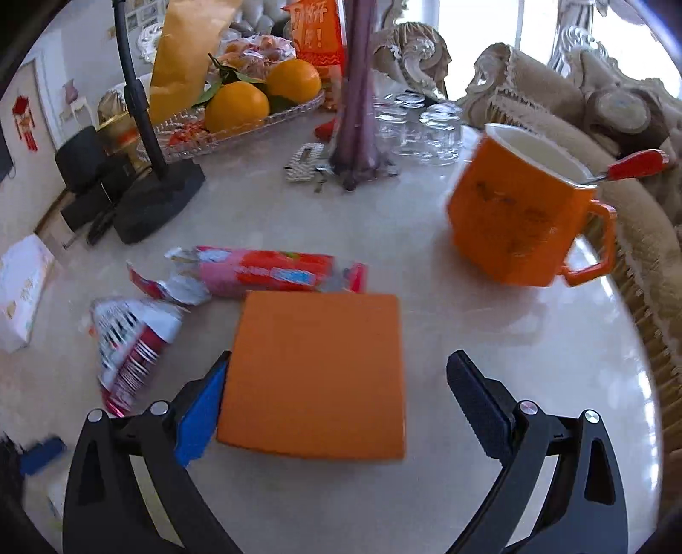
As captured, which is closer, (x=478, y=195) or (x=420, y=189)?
(x=478, y=195)

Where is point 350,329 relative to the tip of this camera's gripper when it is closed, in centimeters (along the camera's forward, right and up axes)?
(-2.5, 0.1, 1.7)

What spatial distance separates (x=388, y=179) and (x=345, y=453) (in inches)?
8.45

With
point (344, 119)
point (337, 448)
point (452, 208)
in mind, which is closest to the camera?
point (337, 448)

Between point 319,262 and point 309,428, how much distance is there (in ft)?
0.28

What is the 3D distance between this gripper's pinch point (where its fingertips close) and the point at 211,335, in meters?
0.08

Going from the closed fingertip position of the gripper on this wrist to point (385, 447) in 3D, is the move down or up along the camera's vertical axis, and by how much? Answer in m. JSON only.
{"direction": "down", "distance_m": 0.020}

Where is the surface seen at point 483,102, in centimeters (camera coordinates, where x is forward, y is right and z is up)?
(72.7, 53.4, 68.3)

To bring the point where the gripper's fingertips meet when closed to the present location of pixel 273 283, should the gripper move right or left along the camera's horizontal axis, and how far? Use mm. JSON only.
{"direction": "left", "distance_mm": 39}

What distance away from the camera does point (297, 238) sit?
17.7 centimetres

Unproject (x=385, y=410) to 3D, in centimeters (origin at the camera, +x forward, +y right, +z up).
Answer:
(8.3, 1.4, -4.6)

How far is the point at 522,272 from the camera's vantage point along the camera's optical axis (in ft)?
0.41

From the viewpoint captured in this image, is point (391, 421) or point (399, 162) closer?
point (391, 421)

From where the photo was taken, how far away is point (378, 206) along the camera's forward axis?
0.20m

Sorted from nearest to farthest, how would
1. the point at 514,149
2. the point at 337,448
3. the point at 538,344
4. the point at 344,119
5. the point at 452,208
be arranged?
the point at 337,448 → the point at 514,149 → the point at 538,344 → the point at 452,208 → the point at 344,119

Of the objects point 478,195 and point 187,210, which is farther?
point 187,210

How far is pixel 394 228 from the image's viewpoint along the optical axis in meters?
0.18

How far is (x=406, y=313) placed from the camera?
140 mm

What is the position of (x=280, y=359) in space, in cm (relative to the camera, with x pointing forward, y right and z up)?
(9.6, -2.5, -3.1)

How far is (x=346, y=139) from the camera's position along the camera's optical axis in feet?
0.69

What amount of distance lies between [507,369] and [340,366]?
3.67 inches

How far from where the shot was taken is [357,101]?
0.610ft

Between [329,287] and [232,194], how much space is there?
153 millimetres

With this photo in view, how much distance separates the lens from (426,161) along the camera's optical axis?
0.808ft

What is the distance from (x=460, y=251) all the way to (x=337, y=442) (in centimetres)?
14.4

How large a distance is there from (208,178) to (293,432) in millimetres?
266

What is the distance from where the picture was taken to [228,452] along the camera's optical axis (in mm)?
95
